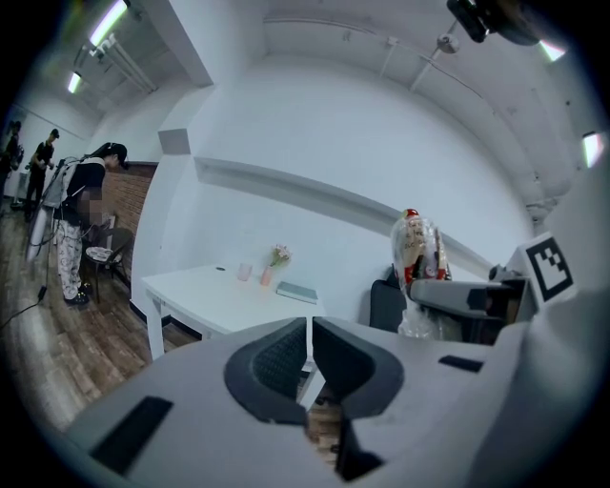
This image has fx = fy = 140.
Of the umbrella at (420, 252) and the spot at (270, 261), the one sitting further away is the spot at (270, 261).
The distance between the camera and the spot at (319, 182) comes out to 86 cm.
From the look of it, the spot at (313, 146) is 85 cm from the camera.
